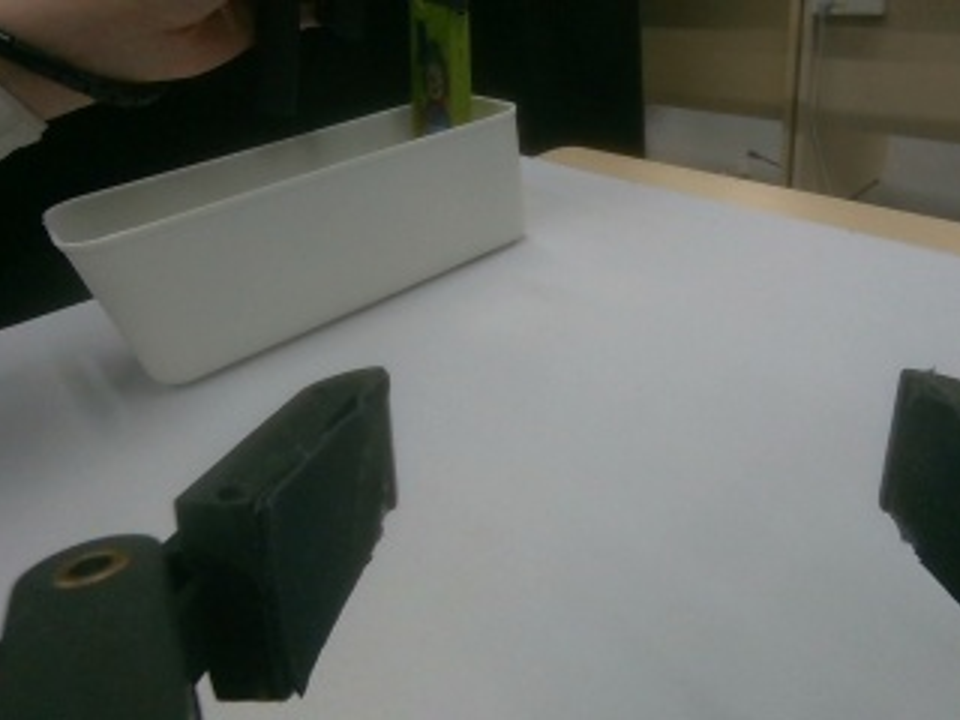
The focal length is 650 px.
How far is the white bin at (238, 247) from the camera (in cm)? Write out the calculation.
True size ≈ 25.7 cm
Edges: (98, 299), (520, 180)
Size in the image = √((520 - 98)² + (299 - 180)²) = 438 px
Distance from the camera = focal length · true size / size in the image = 650 · 25.7 / 438 = 38.1 cm
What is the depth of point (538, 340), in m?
0.373
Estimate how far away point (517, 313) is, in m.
0.401
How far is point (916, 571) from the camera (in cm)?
22.4
